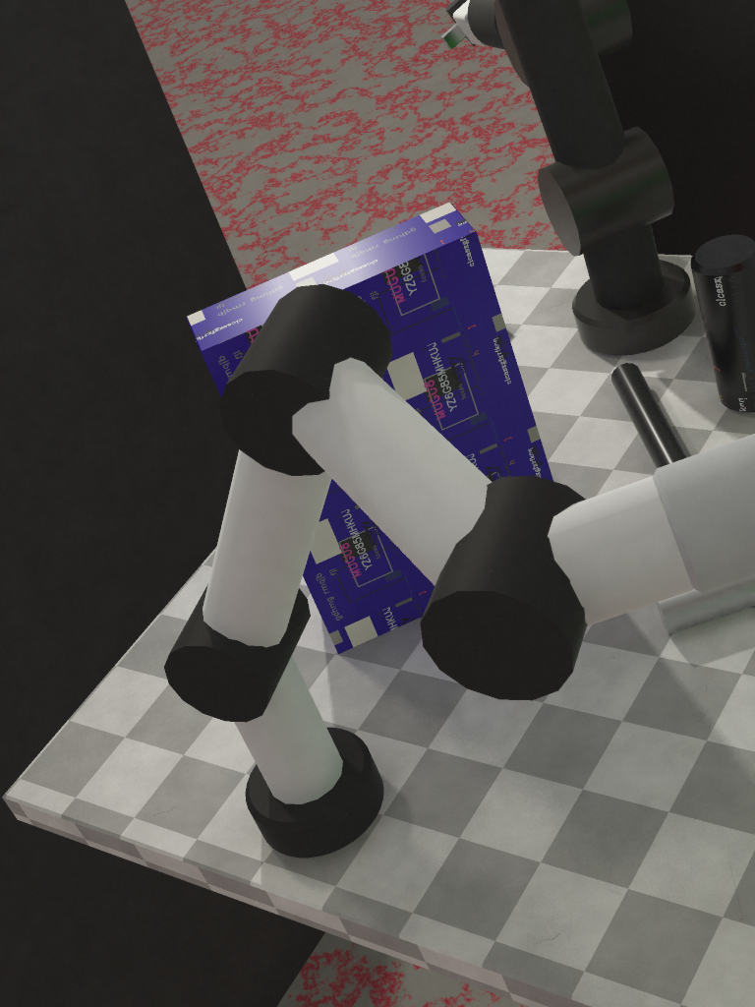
Looking through the camera, the spot at 131,86 is about 161 cm away.
In camera coordinates, the spot at 278,923 has a depth of 200 cm.
In camera coordinates, the spot at 318,215 has a depth of 378 cm.
Between the spot at 358,777 and the spot at 426,423, the lens is nearest to the spot at 426,423.
The estimated distance from the spot at 358,777 to the spot at 426,423 is 34 cm.
The distance from the camera to the spot at 172,861 is 104 cm.
The estimated depth of the spot at 457,442 from the camera is 107 cm.
The real-world distance between the spot at 172,861 and the spot at 278,923 is approximately 101 cm.
